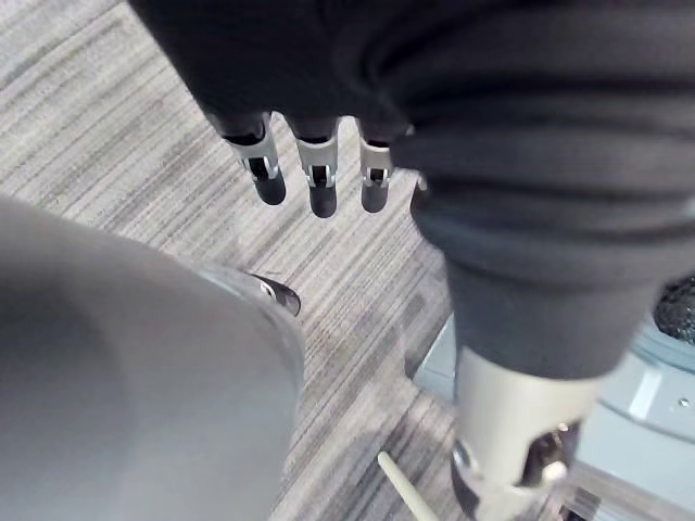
The camera depth at the spot at (81, 437) is 7.0 centimetres.
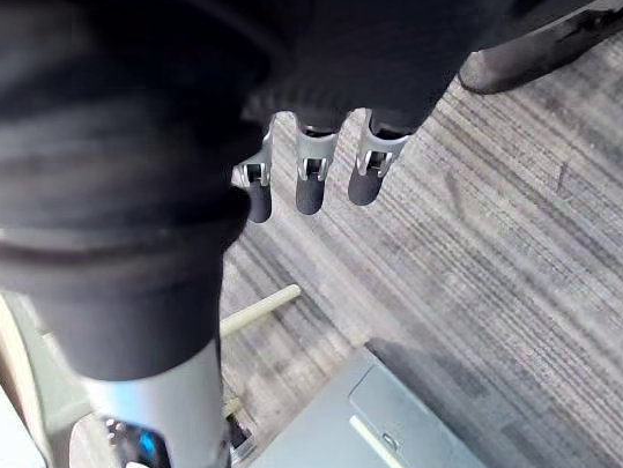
The camera depth at the spot at (304, 290) is 62.7 centimetres.
